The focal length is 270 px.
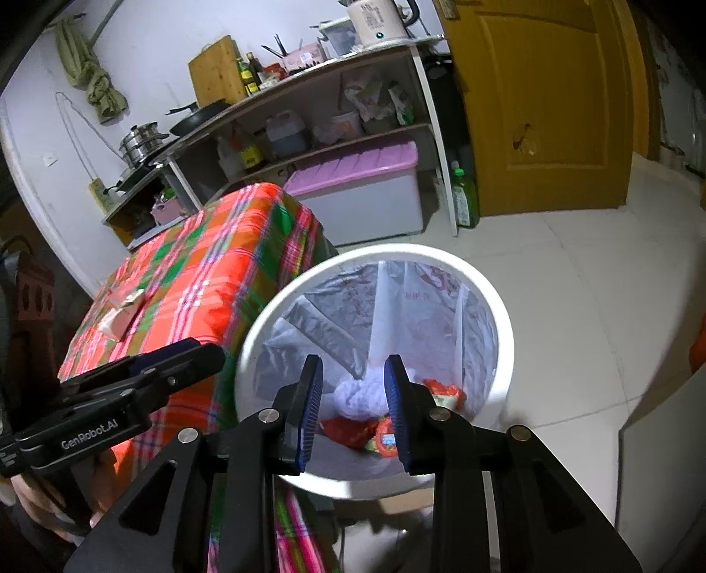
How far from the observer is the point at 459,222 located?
38.65 inches

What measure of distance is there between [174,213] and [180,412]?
1.193 metres

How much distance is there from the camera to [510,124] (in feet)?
2.254

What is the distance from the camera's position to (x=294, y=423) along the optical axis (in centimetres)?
7.5

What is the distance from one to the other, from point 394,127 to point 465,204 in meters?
0.422

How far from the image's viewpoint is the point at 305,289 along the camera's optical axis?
30.4 centimetres

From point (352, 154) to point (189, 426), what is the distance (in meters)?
1.127

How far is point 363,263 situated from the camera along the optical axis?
0.304 meters

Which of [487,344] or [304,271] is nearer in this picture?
[487,344]

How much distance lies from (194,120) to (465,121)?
1.100 m

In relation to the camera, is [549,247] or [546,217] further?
[546,217]

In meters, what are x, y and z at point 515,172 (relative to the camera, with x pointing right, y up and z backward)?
(0.624, 0.474, -0.815)

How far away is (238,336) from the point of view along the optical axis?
0.254 meters

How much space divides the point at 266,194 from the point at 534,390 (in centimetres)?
73.0

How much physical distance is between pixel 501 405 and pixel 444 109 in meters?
1.058

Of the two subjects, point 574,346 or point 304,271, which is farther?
point 574,346

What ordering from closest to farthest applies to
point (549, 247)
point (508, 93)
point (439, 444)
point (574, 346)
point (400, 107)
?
point (439, 444) → point (574, 346) → point (508, 93) → point (549, 247) → point (400, 107)

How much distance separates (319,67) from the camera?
22.42 inches

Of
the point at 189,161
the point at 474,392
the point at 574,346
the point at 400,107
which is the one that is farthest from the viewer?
the point at 189,161

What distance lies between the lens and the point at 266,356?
0.272 metres

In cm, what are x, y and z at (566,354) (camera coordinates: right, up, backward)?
(57.3, -15.4, -54.1)

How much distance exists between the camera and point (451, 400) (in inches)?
11.41

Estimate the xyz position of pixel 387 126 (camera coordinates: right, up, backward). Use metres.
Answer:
(0.147, 0.689, -0.937)
